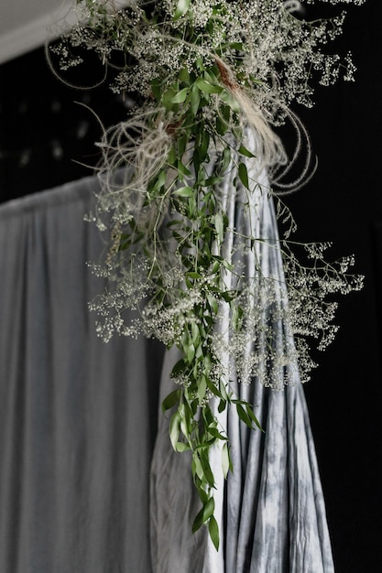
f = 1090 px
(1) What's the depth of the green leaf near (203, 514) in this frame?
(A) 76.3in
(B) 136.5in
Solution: A
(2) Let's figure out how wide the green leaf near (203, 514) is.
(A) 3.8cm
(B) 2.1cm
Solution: B
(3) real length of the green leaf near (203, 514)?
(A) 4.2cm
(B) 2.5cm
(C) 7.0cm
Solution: C
